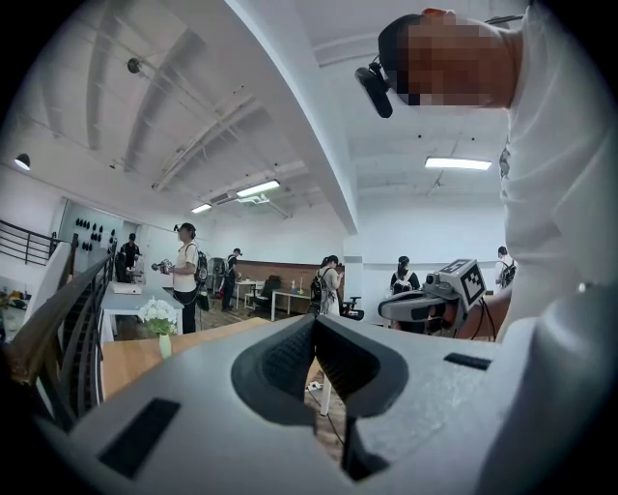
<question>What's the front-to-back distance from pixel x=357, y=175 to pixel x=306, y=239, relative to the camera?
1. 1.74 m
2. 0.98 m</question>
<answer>2</answer>
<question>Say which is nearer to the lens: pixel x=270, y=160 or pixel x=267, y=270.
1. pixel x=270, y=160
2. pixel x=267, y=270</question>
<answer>1</answer>
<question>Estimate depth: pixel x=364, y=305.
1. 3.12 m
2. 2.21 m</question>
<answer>1</answer>
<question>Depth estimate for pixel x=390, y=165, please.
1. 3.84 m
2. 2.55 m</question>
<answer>2</answer>
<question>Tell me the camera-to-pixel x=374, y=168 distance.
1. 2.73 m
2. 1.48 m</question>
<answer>1</answer>
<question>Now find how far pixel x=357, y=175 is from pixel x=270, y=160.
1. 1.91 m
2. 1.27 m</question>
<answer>1</answer>
